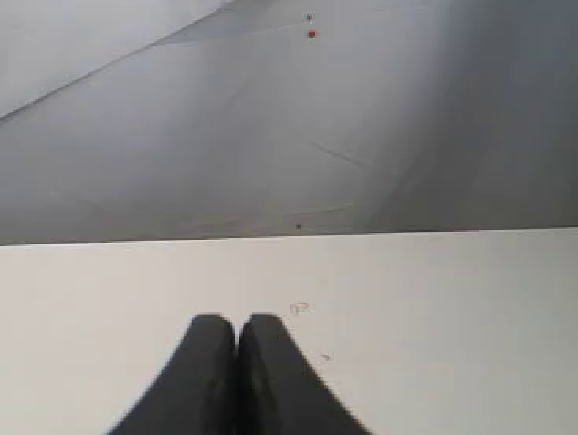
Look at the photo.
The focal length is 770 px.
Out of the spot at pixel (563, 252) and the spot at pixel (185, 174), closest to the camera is the spot at pixel (563, 252).
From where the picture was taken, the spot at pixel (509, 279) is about 634mm away.
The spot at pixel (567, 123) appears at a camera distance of 948mm.
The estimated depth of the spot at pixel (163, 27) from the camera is 859mm.
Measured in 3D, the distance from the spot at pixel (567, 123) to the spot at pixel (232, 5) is 419mm.
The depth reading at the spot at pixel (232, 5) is 863mm.
